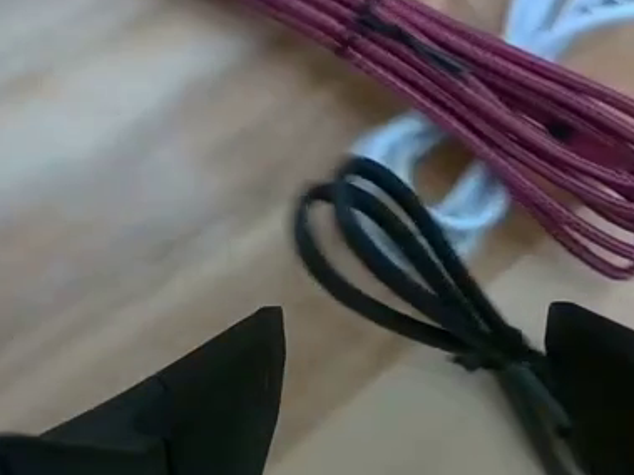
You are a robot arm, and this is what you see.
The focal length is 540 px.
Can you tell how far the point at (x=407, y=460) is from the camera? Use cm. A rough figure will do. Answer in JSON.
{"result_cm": 12}
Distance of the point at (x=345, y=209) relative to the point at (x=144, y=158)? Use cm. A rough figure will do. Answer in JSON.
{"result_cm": 5}
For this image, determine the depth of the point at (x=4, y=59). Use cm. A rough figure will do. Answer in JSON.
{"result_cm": 12}
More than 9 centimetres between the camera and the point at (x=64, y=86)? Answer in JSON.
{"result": true}
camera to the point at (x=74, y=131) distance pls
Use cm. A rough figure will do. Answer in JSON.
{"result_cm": 12}
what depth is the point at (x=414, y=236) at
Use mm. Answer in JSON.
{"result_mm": 112}
